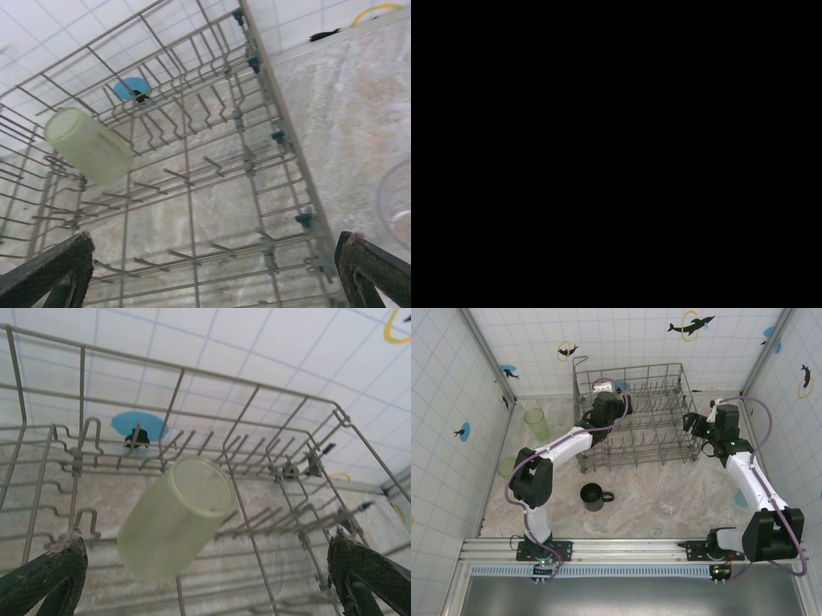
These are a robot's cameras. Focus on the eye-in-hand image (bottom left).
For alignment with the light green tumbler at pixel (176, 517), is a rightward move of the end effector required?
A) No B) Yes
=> A
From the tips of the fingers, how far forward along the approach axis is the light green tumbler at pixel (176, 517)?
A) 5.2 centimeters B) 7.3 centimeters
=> B
